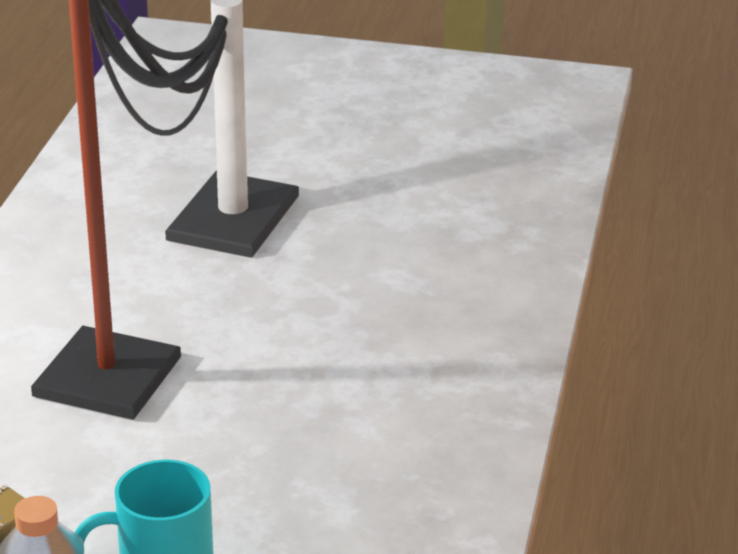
3D dist the point at <56, 363> to the point at <4, 223> = 28 centimetres
the point at <68, 530> depth estimate = 141 centimetres
the point at <723, 418>-the point at <244, 244> closer to camera = The point at <244, 244>
distance camera to the point at <56, 363> = 173 centimetres
